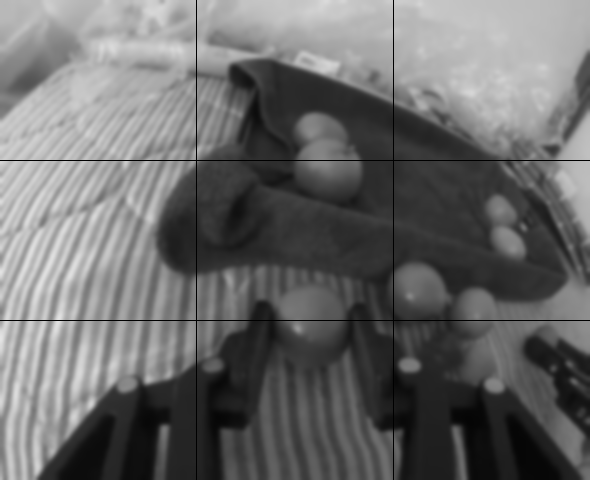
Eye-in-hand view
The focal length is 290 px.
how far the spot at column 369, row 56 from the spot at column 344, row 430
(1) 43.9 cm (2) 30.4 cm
1
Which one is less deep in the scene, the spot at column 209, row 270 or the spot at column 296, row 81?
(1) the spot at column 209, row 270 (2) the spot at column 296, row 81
1
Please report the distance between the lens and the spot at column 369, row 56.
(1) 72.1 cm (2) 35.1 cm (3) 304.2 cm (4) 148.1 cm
2
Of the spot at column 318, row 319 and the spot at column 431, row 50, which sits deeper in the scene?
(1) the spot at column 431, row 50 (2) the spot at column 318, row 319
1
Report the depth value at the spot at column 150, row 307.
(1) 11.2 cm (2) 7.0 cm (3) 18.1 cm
1
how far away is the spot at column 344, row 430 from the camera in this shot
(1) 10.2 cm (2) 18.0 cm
1
